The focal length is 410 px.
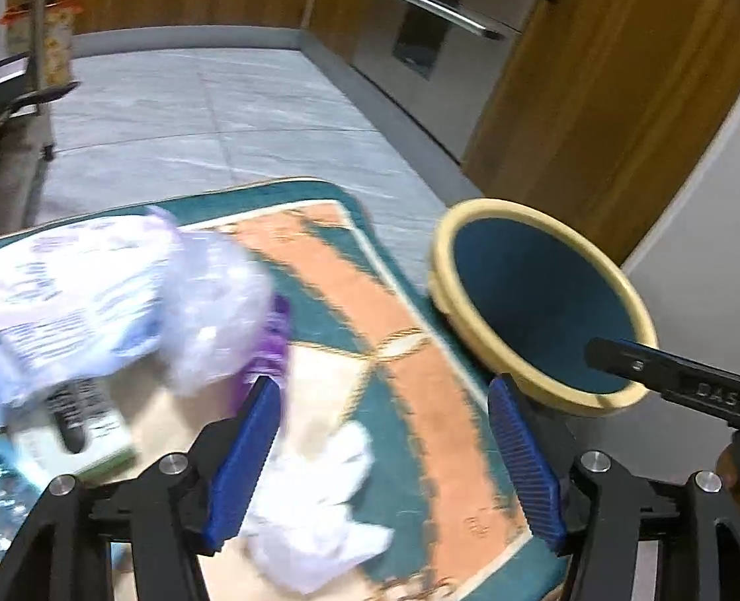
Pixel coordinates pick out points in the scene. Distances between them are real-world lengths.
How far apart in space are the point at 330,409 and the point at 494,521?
0.128 metres

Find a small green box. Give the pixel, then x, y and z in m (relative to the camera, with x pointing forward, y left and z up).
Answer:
(81, 438), at (0.172, 0.158, -0.077)

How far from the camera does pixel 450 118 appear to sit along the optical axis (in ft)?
2.664

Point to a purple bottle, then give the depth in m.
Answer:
(271, 340), 0.239 m

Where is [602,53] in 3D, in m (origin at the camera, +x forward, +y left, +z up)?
(0.472, -0.363, 0.385)

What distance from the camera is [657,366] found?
16.7 centimetres

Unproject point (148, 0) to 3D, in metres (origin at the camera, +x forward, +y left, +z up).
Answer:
(0.985, 0.801, 1.049)

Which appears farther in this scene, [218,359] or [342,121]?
[342,121]

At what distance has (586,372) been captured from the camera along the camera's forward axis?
42.6 cm

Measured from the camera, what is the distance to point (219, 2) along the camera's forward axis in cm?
112.6

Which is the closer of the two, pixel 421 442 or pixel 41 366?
pixel 41 366

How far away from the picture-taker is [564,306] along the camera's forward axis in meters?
0.467

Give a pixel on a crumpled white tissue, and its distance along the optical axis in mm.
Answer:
(319, 518), 179 mm

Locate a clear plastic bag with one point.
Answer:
(216, 308)

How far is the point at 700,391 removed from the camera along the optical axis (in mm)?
135

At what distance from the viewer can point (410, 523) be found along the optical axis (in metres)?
0.211

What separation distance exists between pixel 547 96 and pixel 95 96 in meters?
1.151

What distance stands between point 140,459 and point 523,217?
0.432 metres

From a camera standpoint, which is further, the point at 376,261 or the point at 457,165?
the point at 457,165

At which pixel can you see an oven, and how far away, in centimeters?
[444,2], 72.5 centimeters

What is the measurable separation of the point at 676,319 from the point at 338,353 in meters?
0.404

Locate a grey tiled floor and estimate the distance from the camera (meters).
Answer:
(200,114), 0.904 meters

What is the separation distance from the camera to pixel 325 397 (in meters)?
0.255
